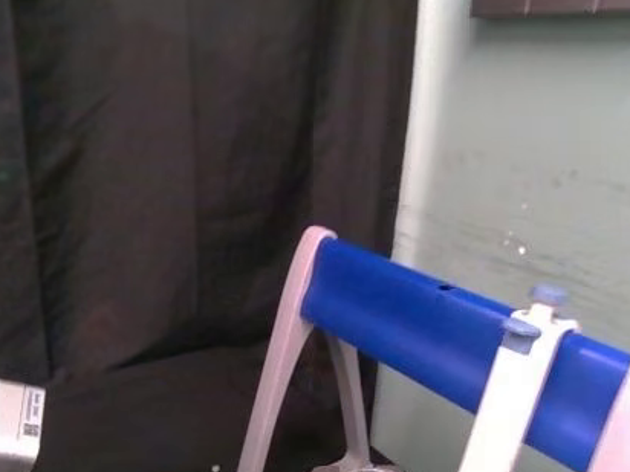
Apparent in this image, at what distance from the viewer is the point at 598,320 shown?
29.40 inches

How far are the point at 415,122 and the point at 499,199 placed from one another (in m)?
0.183

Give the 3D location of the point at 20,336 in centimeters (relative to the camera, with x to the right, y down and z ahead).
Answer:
(-36.4, 12.5, 73.1)

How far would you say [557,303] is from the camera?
0.319m

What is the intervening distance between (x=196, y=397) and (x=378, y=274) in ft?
1.340

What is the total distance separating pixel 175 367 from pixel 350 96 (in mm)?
454

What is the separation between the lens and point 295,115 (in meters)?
0.839

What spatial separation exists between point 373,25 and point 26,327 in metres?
0.605

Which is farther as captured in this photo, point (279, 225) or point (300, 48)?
point (279, 225)

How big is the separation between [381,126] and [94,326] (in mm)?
494

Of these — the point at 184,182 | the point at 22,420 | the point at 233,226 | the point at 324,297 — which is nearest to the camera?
the point at 22,420

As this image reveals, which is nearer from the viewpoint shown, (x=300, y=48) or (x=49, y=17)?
(x=49, y=17)

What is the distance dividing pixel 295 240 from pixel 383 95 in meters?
0.246

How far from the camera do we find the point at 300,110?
2.759 ft

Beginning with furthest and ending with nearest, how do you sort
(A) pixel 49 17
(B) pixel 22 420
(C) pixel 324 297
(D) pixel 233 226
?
1. (D) pixel 233 226
2. (A) pixel 49 17
3. (C) pixel 324 297
4. (B) pixel 22 420

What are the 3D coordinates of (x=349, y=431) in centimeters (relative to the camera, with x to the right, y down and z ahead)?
(3.6, 20.4, 61.3)

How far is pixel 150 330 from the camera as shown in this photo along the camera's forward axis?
2.699 feet

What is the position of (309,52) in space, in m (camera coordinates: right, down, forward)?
(-0.007, -0.242, 0.820)

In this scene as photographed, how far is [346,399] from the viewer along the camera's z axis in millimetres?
590

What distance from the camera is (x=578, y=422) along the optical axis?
32.0 centimetres

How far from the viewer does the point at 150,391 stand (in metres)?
0.764

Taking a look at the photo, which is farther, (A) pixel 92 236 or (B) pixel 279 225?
(B) pixel 279 225

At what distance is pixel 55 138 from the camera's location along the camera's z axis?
0.691 metres
